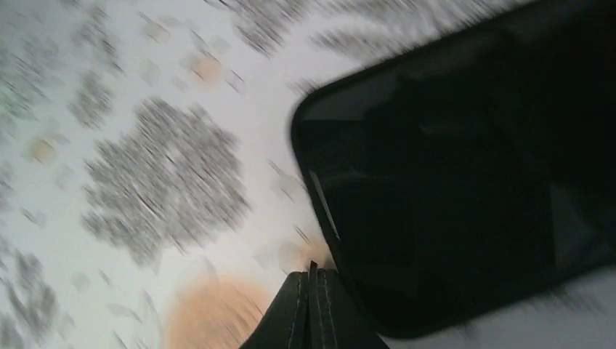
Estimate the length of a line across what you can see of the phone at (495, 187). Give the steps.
Actual size ≈ 8.1 cm
Edge pixels: (440, 39), (535, 294)
Size in the image = √((535 - 440)² + (294 - 39)²) = 272 px
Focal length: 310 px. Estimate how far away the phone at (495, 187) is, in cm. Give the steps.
Distance = focal length · actual size / size in the image = 310 · 8.1 / 272 = 9.2 cm
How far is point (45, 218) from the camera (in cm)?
11.6
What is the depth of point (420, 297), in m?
0.090
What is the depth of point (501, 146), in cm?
9.0
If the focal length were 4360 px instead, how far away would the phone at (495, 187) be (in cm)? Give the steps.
Distance = focal length · actual size / size in the image = 4360 · 8.1 / 272 = 129.8 cm
